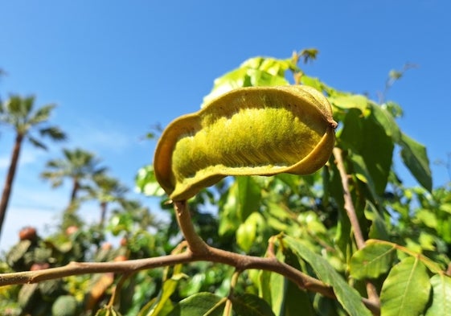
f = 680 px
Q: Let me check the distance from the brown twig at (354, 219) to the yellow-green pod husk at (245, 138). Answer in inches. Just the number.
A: 6.7
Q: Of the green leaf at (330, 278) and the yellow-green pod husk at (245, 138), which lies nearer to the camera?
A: yellow-green pod husk
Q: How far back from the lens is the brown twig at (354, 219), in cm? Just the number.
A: 46.3
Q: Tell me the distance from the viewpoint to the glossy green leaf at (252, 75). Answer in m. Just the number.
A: 0.489
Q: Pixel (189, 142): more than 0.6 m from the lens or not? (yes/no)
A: No
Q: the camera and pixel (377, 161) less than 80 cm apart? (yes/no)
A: Yes
